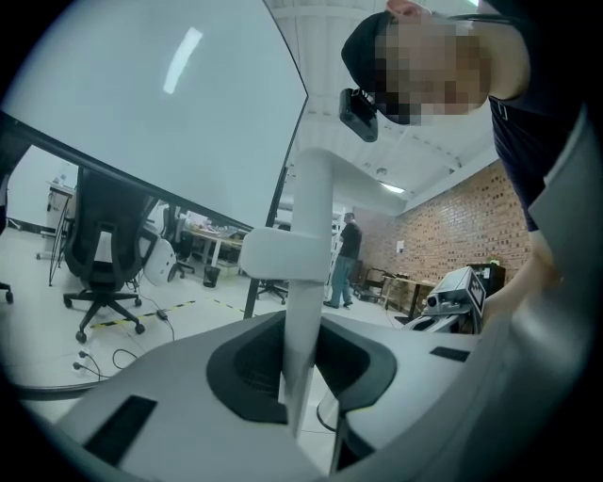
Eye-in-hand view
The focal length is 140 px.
[request] the depth at the point at (x=270, y=290)? Tell me briefly.
[reply] The depth of the point at (x=270, y=290) is 219 centimeters.
[request] Please compute the straight-line distance between the point at (x=217, y=232) and the point at (x=357, y=310). Use a full sentence.
[reply] Going straight from the point at (x=217, y=232) to the point at (x=357, y=310) covers 302 centimeters.
[request] Given the point at (x=357, y=310) and the point at (x=393, y=300), return the one farther from the camera. Use a full sentence.
[reply] As for the point at (x=357, y=310) and the point at (x=393, y=300), the farther away is the point at (x=393, y=300).
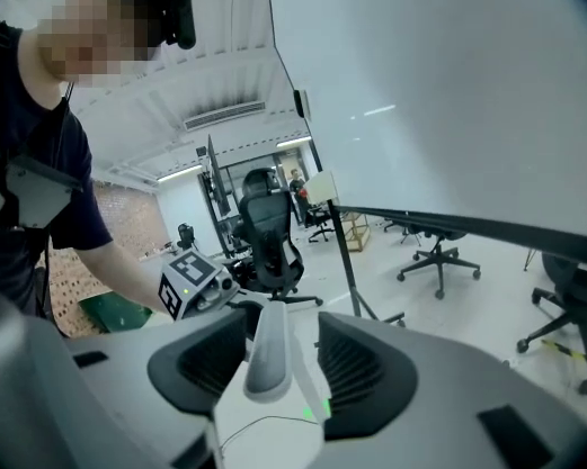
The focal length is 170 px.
[request] the depth at the point at (x=321, y=119)? Tell me briefly.
[reply] The depth of the point at (x=321, y=119) is 49 centimeters.
[request] Please compute the straight-line distance between the point at (x=321, y=119) and the point at (x=338, y=124). Use a full sentence.
[reply] Going straight from the point at (x=321, y=119) to the point at (x=338, y=124) covers 14 centimeters.
[request] Given the point at (x=378, y=158) and the point at (x=305, y=143), return the one farther from the camera. Use a full sentence.
[reply] As for the point at (x=378, y=158) and the point at (x=305, y=143), the farther away is the point at (x=305, y=143).
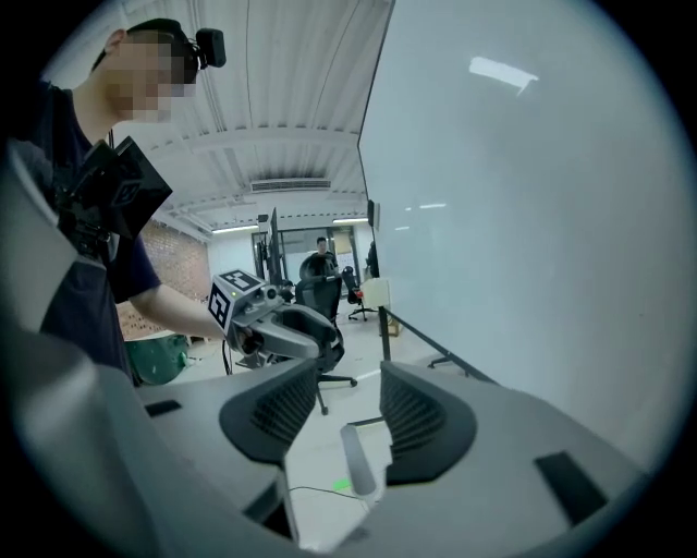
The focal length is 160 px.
[request] the depth at the point at (x=361, y=197)? Tell me briefly.
[reply] The depth of the point at (x=361, y=197) is 398 centimeters.
[request] Please compute the straight-line distance between the point at (x=432, y=206) and the point at (x=322, y=186). Use a full sentence.
[reply] Going straight from the point at (x=432, y=206) to the point at (x=322, y=186) covers 291 centimeters.
[request] Given the point at (x=322, y=186) and the point at (x=471, y=239), return the one farther from the camera. Use a full sentence.
[reply] As for the point at (x=322, y=186) and the point at (x=471, y=239), the farther away is the point at (x=322, y=186).
